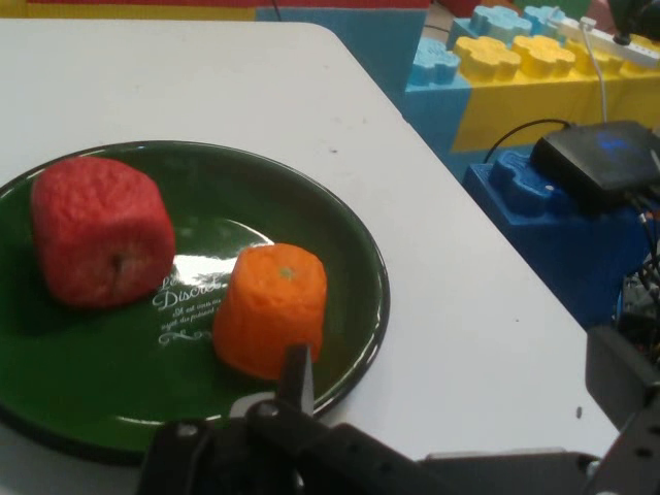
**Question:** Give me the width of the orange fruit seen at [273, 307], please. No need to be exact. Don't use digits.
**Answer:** Five centimetres

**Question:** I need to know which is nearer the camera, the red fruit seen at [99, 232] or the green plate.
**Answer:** The red fruit

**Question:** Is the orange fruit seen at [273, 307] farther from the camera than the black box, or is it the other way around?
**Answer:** The black box

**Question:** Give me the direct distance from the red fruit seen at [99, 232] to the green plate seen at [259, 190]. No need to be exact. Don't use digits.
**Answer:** Thirteen centimetres

